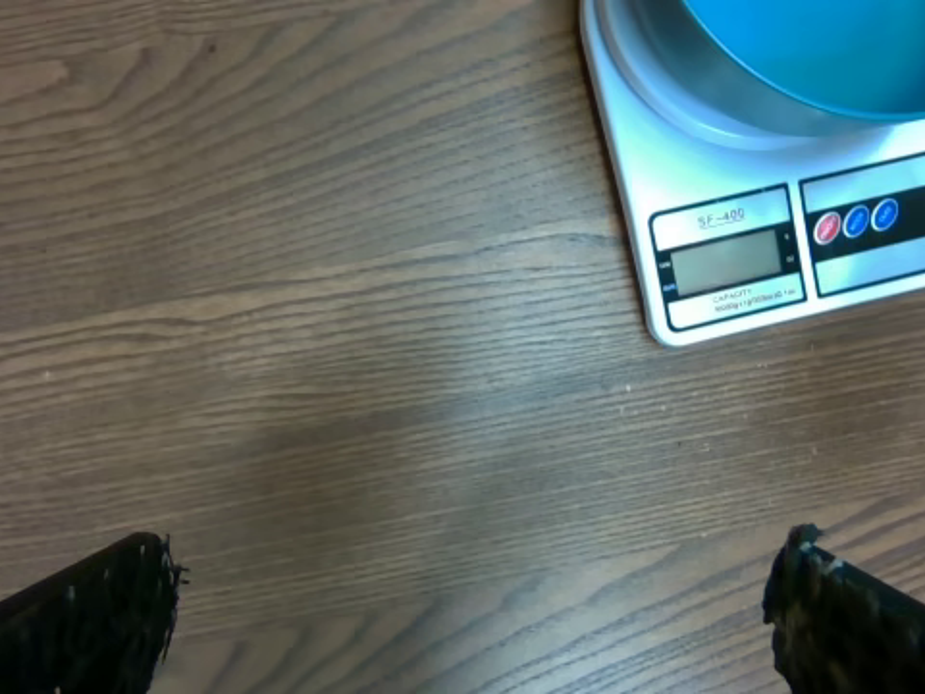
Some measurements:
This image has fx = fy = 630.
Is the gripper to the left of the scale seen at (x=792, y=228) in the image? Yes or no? yes
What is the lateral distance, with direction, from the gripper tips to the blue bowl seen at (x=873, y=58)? right by 17 cm
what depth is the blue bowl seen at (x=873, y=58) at approx. 27 cm
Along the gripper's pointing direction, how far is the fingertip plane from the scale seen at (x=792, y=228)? approx. 21 cm
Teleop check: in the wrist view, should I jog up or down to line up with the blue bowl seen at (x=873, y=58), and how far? up by 7 cm
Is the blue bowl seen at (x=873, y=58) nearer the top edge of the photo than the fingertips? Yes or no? yes
